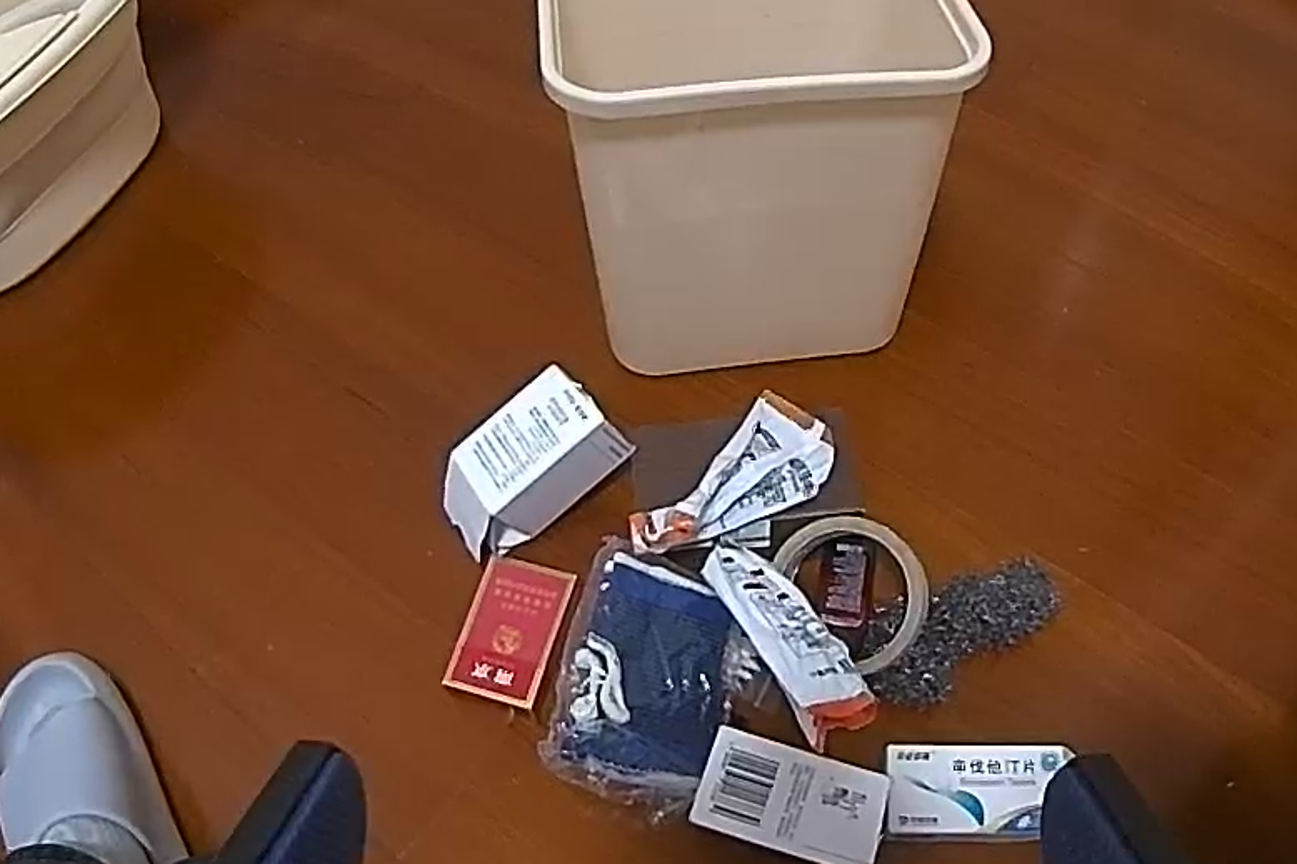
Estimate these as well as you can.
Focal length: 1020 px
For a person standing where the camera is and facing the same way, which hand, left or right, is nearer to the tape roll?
right
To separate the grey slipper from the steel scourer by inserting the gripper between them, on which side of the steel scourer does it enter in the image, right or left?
left
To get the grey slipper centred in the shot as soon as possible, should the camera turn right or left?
left
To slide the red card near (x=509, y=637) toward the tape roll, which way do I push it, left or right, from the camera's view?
right
